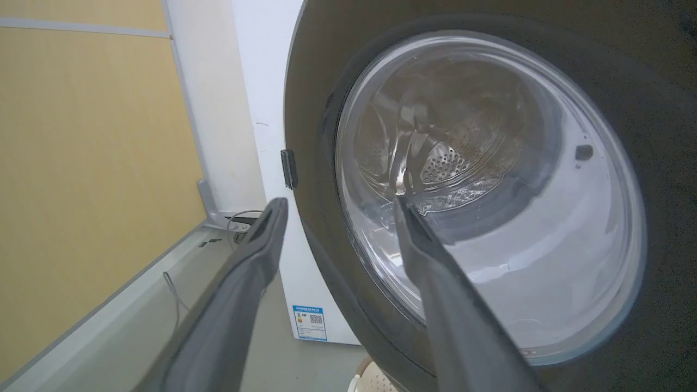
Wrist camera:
- Is the surface at (219,234) nearer to the point the photo was taken from than the surface at (81,20)? Answer yes or no.
- No
- Could you estimate how far the surface at (158,193) is from the camera? Tell me briefly.
- The surface at (158,193) sits about 87cm away.
- Judge whether the surface at (91,302) lies more than 31cm away from the camera. Answer yes or no.
- Yes
- Nearer to camera: the surface at (57,328), or the surface at (167,245)? Tell me briefly.
- The closer one is the surface at (57,328).
- how far away is the surface at (85,26) from the camera in this shot
Tell me briefly.
- Its depth is about 62cm.
